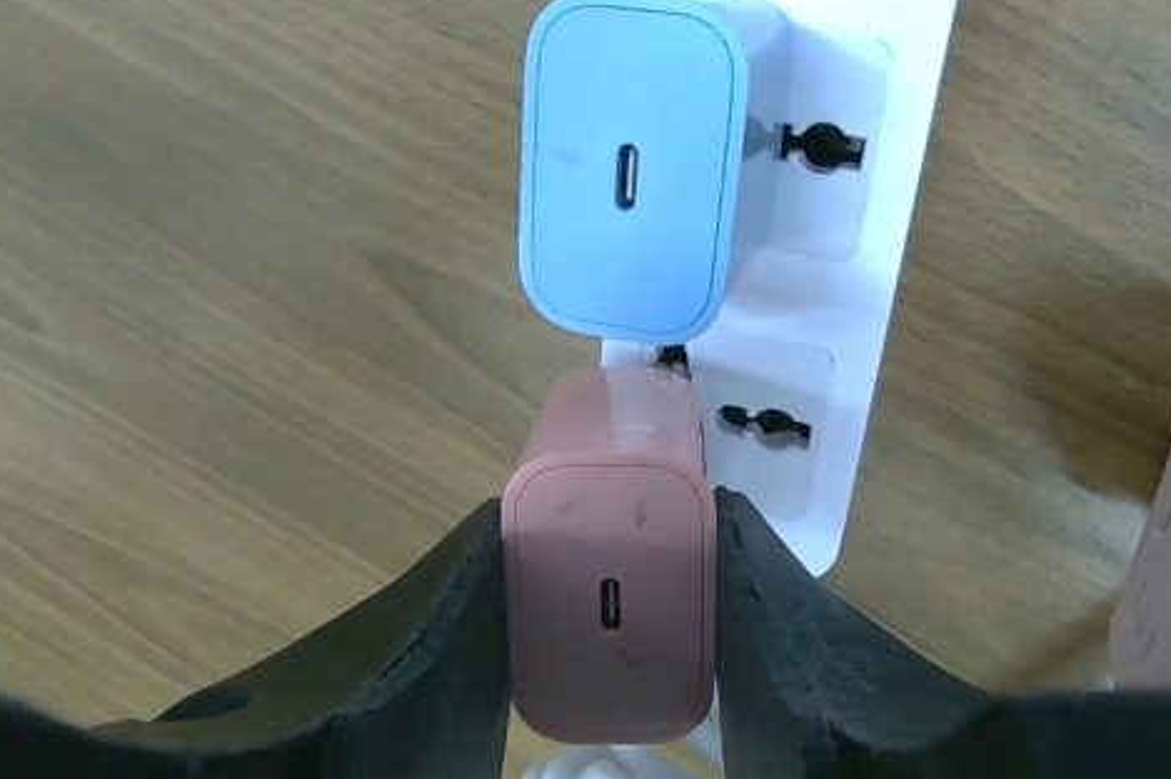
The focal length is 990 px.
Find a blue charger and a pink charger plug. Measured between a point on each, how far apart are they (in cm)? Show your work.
Blue charger: at (655, 93), depth ~ 11.6 cm
Pink charger plug: at (610, 518), depth ~ 12.3 cm
Offset across the image ~ 5.1 cm
Depth offset = 12.3 - 11.6 = 0.7 cm
Total distance = sqrt(offset across the image**2 + depth offset**2) = sqrt(5.1**2 + 0.7**2) = 5.1 cm
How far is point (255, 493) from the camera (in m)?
0.256
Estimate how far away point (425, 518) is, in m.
0.243
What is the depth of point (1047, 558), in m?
0.202
